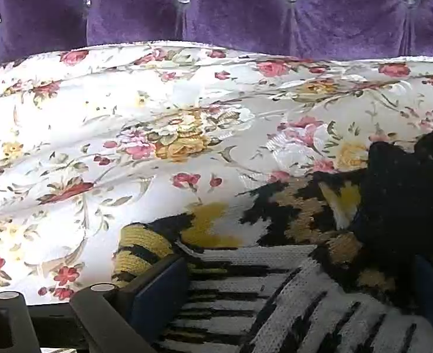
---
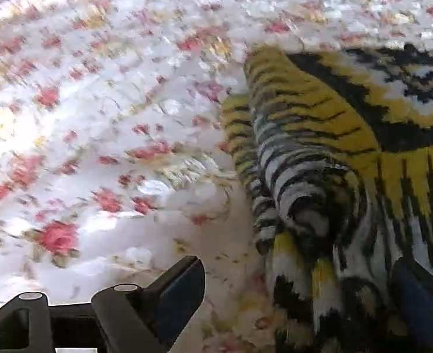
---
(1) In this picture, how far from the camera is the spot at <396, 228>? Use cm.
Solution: about 14.4 centimeters
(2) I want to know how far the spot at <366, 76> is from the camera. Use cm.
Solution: about 22.2 centimeters
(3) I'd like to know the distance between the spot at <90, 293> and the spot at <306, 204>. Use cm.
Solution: about 9.1 centimeters
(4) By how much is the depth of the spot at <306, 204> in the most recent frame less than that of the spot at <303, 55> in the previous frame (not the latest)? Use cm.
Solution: 18.5 centimeters
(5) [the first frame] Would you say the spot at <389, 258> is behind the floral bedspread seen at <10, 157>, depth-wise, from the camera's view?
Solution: no
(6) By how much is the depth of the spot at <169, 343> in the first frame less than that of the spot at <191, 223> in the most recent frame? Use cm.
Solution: 8.7 centimeters
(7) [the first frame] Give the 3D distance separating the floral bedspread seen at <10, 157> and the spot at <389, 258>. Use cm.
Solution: about 19.7 centimeters
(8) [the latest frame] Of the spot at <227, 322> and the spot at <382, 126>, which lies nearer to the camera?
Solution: the spot at <227, 322>
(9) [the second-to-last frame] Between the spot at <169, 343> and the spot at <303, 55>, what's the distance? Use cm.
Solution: about 26.9 centimeters
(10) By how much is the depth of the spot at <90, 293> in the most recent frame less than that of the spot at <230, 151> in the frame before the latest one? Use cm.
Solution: 3.3 centimeters
